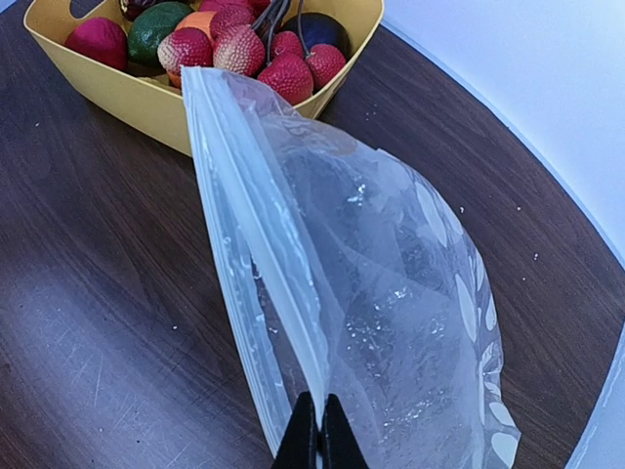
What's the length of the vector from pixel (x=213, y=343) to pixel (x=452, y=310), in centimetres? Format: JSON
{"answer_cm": 20.7}
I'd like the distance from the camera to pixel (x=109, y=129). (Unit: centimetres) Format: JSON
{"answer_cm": 28.0}
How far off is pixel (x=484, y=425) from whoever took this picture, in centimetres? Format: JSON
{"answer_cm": 24.4}
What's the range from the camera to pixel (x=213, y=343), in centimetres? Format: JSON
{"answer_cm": 24.5}
